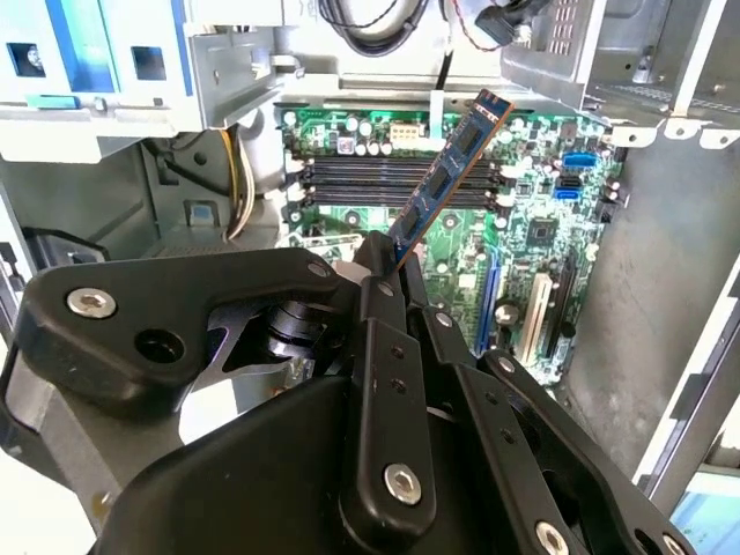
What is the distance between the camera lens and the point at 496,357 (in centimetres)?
11.9

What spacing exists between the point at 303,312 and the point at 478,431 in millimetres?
49

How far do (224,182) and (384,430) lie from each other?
12.32 inches

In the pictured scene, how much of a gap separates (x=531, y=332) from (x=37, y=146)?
35.2 cm

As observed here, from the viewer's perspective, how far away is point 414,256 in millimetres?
157

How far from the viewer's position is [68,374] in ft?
0.22

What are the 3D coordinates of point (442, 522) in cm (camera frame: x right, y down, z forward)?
(1.1, 3.6, 6.7)

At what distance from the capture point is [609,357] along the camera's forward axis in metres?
0.35

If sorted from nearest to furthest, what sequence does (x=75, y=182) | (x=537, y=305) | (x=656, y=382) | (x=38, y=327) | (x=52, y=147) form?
(x=38, y=327)
(x=52, y=147)
(x=75, y=182)
(x=656, y=382)
(x=537, y=305)

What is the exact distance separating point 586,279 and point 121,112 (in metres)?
0.34

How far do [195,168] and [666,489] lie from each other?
1.228 feet

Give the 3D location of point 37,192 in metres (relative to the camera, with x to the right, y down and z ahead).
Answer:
(-0.157, -0.040, 0.214)

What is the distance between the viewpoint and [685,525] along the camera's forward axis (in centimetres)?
49.1

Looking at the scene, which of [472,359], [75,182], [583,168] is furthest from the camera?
[583,168]

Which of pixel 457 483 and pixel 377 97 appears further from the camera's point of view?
pixel 377 97

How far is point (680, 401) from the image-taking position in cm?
23.6

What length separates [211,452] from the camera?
0.203 ft

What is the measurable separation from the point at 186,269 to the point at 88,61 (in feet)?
0.42

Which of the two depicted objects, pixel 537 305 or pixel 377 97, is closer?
pixel 377 97

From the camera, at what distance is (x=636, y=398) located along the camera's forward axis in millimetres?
313

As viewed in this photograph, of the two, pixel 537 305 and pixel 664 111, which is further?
pixel 537 305

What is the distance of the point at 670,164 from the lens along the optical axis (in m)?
0.28

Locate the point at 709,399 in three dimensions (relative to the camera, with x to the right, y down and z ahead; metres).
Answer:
(0.172, 0.062, 0.228)
